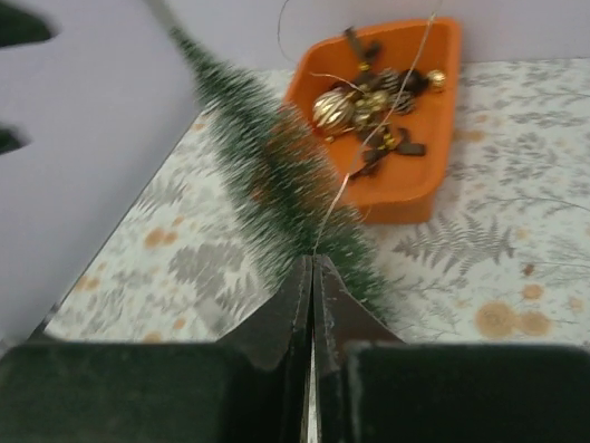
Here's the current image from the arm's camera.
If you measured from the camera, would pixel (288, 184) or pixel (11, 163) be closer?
For pixel (288, 184) versus pixel (11, 163), closer to the camera is pixel (288, 184).

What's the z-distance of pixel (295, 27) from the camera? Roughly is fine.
Looking through the camera, pixel (295, 27) is about 87 centimeters away.

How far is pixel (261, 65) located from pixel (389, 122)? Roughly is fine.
The segment joining pixel (261, 65) and pixel (389, 122) has a length of 41 centimeters.

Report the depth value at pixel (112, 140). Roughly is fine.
The range from the camera to pixel (112, 140) is 96 centimeters.

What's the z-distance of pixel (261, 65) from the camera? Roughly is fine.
Pixel (261, 65) is at a depth of 102 centimeters.

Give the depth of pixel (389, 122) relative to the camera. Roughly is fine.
The distance between the camera and pixel (389, 122) comes out to 75 centimeters.

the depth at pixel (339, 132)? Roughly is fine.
Measured from the camera, pixel (339, 132) is 76 centimeters away.

